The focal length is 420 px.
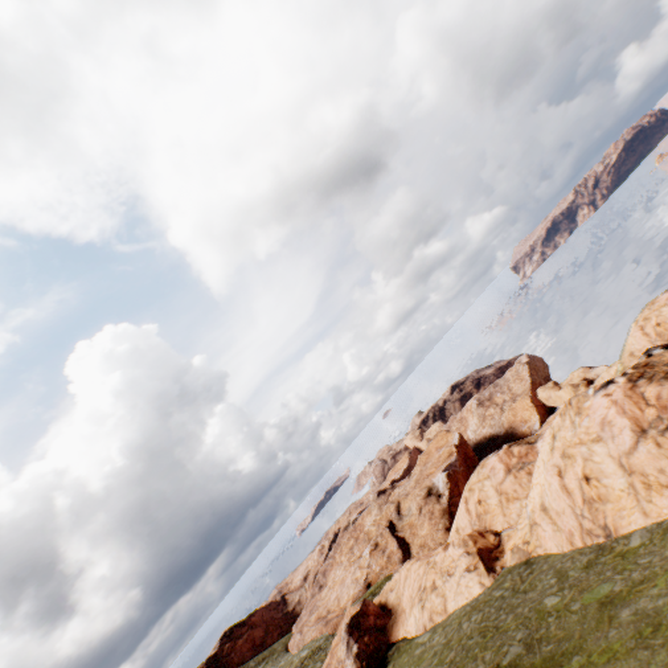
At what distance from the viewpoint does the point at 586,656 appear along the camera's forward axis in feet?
43.8

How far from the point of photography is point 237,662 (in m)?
65.5

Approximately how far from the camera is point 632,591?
48.7ft

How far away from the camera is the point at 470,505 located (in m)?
35.8

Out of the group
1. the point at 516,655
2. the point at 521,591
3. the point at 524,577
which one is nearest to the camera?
the point at 516,655

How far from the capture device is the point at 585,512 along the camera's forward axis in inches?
830

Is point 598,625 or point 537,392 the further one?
point 537,392

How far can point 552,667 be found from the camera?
13987 millimetres

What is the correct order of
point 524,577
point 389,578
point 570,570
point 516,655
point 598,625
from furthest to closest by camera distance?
point 389,578 > point 524,577 > point 570,570 > point 516,655 > point 598,625

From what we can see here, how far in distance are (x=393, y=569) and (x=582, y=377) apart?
39.1 metres

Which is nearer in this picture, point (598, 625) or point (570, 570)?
point (598, 625)

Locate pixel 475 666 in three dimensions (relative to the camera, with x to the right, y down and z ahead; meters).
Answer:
(6.07, 14.19, 17.10)

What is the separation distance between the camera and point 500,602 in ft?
70.0

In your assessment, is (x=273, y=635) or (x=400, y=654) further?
(x=273, y=635)

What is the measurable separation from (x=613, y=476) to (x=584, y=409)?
4.14 metres

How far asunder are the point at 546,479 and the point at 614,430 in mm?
4914

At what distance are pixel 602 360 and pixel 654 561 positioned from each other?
62097 millimetres

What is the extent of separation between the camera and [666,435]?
1901 cm

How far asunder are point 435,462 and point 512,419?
52.5 ft

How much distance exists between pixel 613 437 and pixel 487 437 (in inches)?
2276

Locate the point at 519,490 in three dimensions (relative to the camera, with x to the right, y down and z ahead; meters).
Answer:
(14.97, 12.65, 32.72)

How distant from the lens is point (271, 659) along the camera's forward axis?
177ft

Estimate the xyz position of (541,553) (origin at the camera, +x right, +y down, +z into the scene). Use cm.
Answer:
(1234, 1305, 2384)
